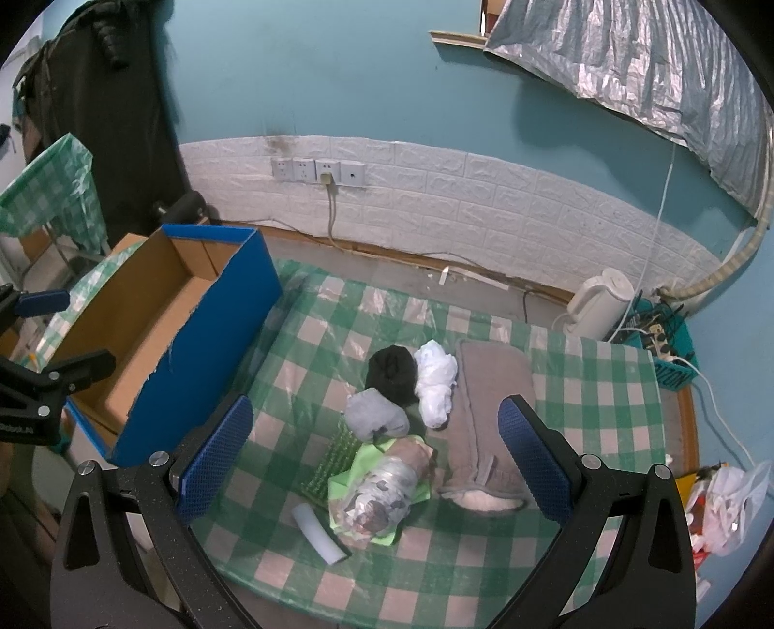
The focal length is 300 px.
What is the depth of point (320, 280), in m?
0.409
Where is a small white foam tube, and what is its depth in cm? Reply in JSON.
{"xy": [320, 532], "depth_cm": 22.0}
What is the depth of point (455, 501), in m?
0.251
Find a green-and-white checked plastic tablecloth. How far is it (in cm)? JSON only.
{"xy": [605, 402], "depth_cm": 30.5}
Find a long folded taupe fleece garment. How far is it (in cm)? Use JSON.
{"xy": [489, 411], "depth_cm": 29.1}
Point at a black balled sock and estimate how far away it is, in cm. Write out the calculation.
Pixel: (392, 373)
Endpoints: (367, 371), (417, 379)
Size in the image = sqrt((417 - 367)**2 + (379 - 371)**2) = 51 px
True size ~ 5.2 cm
Distance from the camera = focal length * true size / size in the image = 300 * 5.2 / 51 = 30.6 cm
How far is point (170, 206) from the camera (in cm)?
98.5
